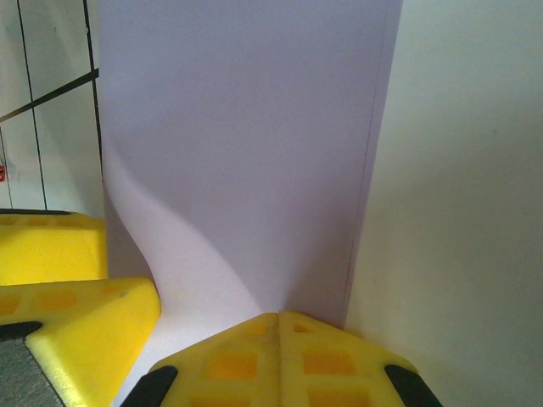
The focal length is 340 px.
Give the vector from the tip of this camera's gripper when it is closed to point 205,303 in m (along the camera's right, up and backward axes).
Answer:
(-0.025, 0.001, -0.023)

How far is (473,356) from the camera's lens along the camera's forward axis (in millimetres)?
64

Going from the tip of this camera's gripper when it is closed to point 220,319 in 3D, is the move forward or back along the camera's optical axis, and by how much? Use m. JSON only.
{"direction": "forward", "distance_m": 0.019}

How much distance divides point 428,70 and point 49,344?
0.101 m

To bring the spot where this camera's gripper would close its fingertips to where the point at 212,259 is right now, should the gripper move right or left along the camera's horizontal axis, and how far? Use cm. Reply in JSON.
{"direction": "left", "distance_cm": 2.1}

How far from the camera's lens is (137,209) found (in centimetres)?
13.8

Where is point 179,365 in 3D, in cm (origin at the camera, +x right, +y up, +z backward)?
(-1.8, -3.1, -6.4)

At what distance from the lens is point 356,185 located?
0.245 ft

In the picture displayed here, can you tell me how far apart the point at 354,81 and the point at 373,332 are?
0.185 ft

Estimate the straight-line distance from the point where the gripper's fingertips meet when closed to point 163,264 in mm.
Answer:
58

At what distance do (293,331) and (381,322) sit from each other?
0.020m

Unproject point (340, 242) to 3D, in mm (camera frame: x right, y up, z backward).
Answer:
(16, -8, -79)

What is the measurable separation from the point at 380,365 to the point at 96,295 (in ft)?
0.251

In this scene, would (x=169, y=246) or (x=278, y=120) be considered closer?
(x=278, y=120)

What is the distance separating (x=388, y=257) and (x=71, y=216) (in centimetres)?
13.7

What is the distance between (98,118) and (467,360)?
16.8 cm

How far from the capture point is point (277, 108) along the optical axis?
8.6cm

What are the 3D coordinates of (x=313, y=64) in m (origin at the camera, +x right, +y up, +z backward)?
(0.010, 0.033, -0.078)

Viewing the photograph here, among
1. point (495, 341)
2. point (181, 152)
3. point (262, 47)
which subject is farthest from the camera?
point (181, 152)

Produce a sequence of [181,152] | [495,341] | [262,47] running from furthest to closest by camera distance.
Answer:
[181,152], [262,47], [495,341]

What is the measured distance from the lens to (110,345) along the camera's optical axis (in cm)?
9.2

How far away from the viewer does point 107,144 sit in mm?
147

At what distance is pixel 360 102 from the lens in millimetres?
72

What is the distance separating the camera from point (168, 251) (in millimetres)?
126

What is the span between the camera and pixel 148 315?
115 millimetres
